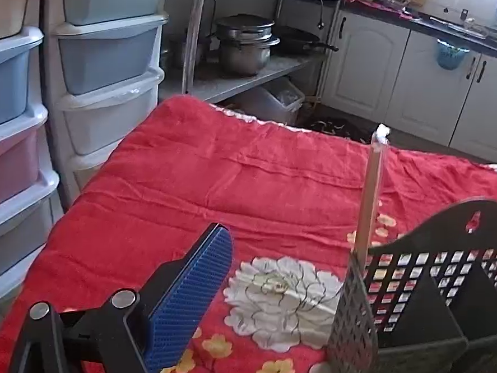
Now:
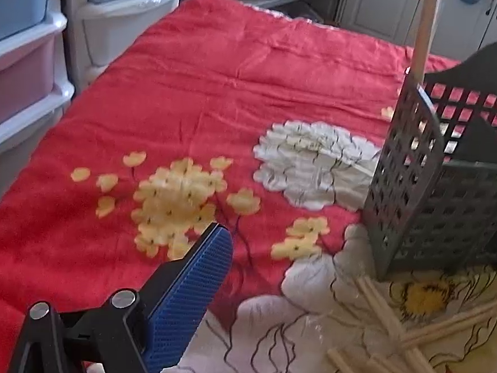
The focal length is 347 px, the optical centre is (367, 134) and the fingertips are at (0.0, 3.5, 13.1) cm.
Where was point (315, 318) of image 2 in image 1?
out of view
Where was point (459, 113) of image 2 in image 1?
[408, 273]
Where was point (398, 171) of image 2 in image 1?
[352, 326]
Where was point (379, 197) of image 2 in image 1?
[340, 338]
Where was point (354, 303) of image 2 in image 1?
out of view
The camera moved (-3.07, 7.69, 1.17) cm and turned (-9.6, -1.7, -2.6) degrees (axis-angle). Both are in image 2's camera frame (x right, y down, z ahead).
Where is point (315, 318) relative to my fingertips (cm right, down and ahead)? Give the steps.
Match in image 1: out of view, so can't triangulate
Depth ≈ 18.0 cm
Right of the camera ≈ -3.0 cm
Down from the camera ≈ 10.7 cm
From the fingertips = (right, down, depth) − fingertips = (-3.0, 10.7, 18.0) − (0.0, 3.5, 13.1) = (-3.0, 7.2, 4.9) cm
Would the fingertips close on that exact spot? no
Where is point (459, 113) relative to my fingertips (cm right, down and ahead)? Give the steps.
Match in image 1: (408, 273)
Lens distortion: too large to triangulate
Depth ≈ 24.0 cm
Right of the camera = (x − centre x) × depth ÷ focal length = (459 − 367) × 24.0 ÷ 347 = 6.4 cm
Down from the camera = (y − centre y) × depth ÷ focal length = (113 − 134) × 24.0 ÷ 347 = -1.5 cm
From the fingertips = (right, down, depth) − fingertips = (6.4, -1.5, 24.0) − (0.0, 3.5, 13.1) = (6.4, -5.0, 10.9) cm
Would the fingertips close on that exact spot? no
